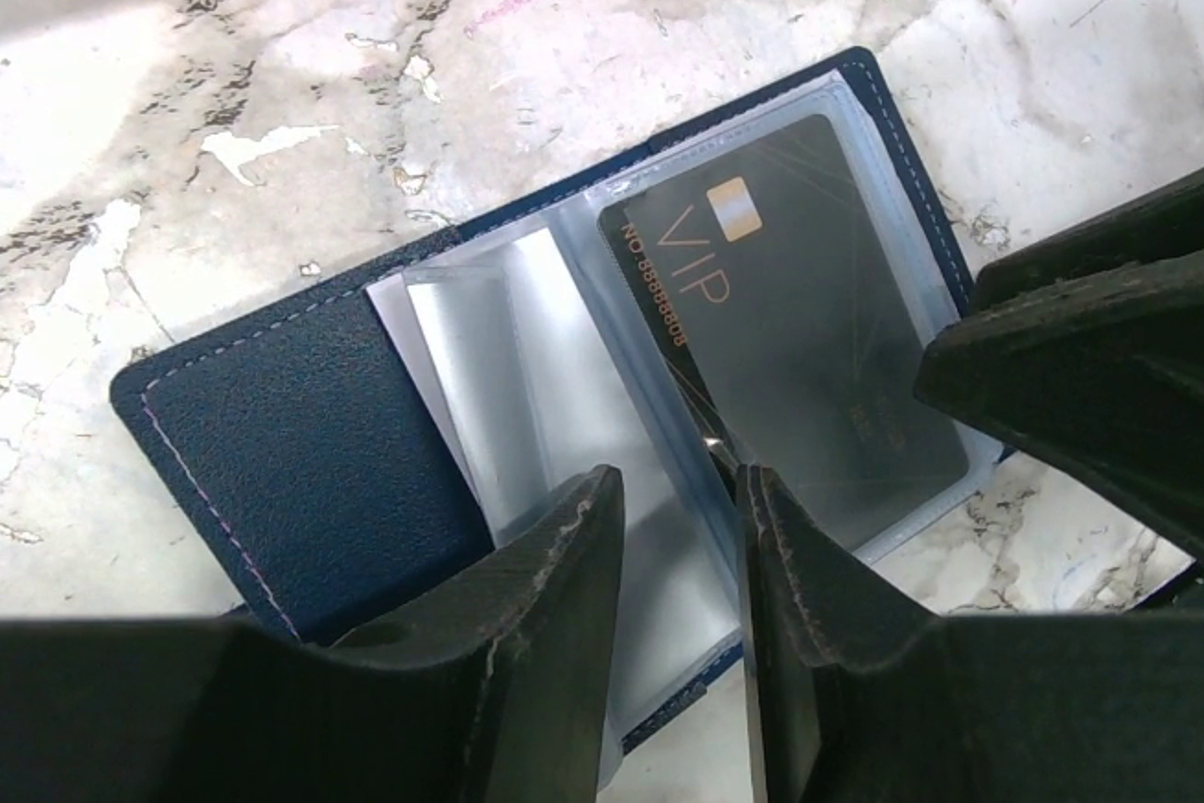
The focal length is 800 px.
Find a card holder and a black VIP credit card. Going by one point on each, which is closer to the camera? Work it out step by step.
Card holder: at (288, 433), depth ~ 13.2 cm
Black VIP credit card: at (744, 244), depth ~ 15.9 cm
Depths: 13.2 < 15.9
Closer: card holder
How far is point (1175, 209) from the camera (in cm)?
12.7
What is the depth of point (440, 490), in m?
0.14
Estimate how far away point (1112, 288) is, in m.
0.11
